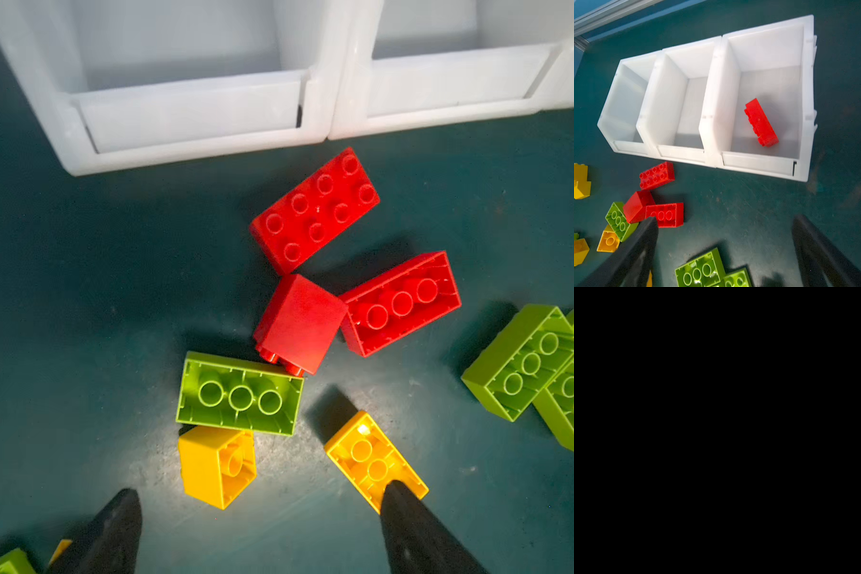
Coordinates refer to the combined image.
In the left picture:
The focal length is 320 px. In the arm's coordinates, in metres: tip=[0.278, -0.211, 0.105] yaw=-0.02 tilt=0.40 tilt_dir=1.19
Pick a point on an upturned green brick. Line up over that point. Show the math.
Upturned green brick: pixel (239, 395)
Where the gripper would land: (230, 402)
Error right in the image: about 0.005 m
Error up in the image: about 0.002 m
Image right, in the arm's axes = (cos(yaw), sin(yaw)) = (cos(-0.02), sin(-0.02)) = (1.000, -0.020)
Image up, in the arm's axes = (-sin(yaw), cos(yaw)) = (0.020, 1.000)
Move = error right * image right + error up * image up = 0.005 * (1.000, -0.020) + 0.002 * (0.020, 1.000) = (0.005, 0.002) m
Goal = tip + move = (0.278, -0.211) + (0.005, 0.002) = (0.283, -0.209) m
Distance to move = sqrt(0.005^2 + 0.002^2) = 0.005 m
Lined up before the move (within 0.02 m)? 0.005 < 0.02, so yes
